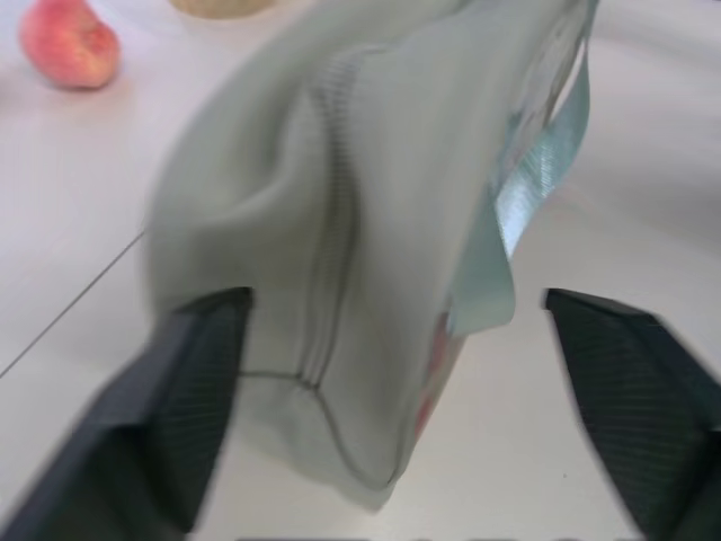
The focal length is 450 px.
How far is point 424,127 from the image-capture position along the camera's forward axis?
0.284ft

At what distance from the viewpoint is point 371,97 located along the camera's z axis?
8.8cm

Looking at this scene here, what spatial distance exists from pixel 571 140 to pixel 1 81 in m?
0.409

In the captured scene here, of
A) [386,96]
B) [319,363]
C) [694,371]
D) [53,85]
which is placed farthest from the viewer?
[53,85]

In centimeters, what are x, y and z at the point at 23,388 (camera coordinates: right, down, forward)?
(-15.9, 5.4, 20.6)

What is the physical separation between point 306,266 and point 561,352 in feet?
0.199

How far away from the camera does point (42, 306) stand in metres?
0.232

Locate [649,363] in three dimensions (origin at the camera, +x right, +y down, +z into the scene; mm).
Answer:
(45, 14, 69)

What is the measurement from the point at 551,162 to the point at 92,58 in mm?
318

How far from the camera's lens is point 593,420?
0.278 feet

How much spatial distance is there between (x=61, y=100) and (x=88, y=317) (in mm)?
201

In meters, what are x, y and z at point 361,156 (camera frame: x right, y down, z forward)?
(0.000, -0.023, 0.087)

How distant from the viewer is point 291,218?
0.093 metres

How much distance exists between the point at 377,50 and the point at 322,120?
0.78 inches

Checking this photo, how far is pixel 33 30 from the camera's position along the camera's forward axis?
0.296 m

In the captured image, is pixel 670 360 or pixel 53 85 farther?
pixel 53 85

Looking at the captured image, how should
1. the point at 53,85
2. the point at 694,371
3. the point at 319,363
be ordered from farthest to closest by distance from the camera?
the point at 53,85 > the point at 319,363 > the point at 694,371

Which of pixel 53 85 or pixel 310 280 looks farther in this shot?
pixel 53 85

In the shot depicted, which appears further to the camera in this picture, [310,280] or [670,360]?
[310,280]

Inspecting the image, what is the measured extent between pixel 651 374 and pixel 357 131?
0.066 metres

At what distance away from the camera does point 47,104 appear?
0.326 m

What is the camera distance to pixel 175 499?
0.219ft

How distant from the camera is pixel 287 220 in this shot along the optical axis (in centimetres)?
9.3
